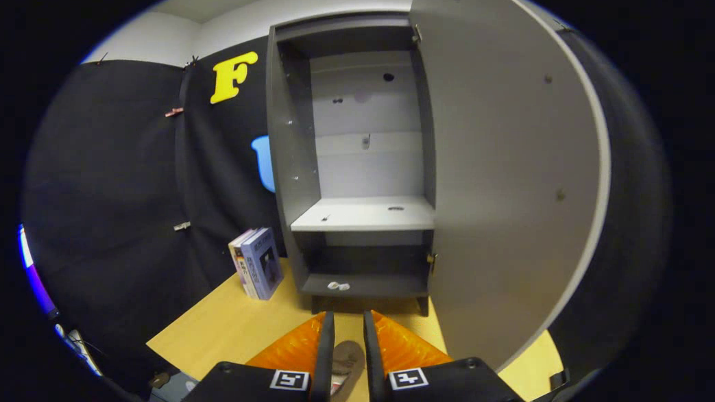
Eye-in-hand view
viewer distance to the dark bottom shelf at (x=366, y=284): 56 centimetres.
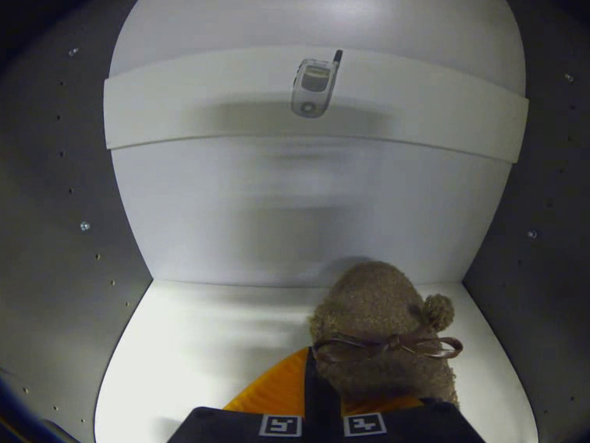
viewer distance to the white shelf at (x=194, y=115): 15 centimetres.
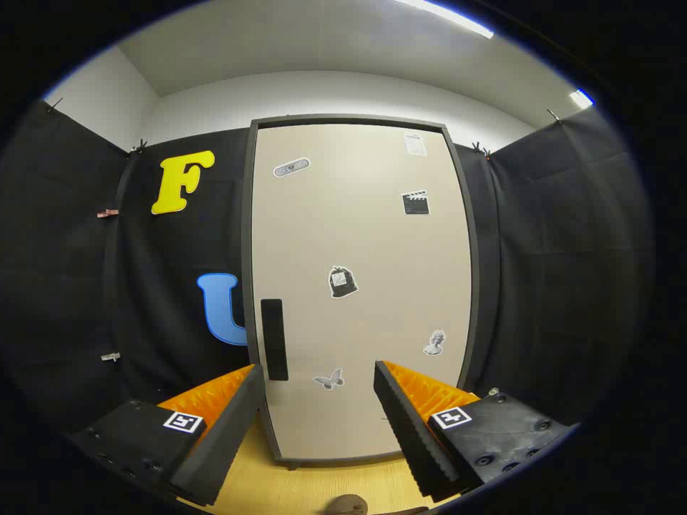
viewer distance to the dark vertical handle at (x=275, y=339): 30 centimetres.
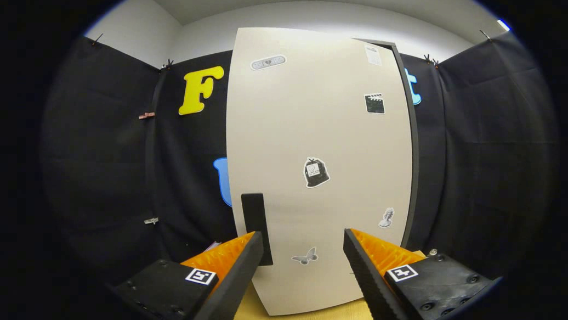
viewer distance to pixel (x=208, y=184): 85 centimetres.
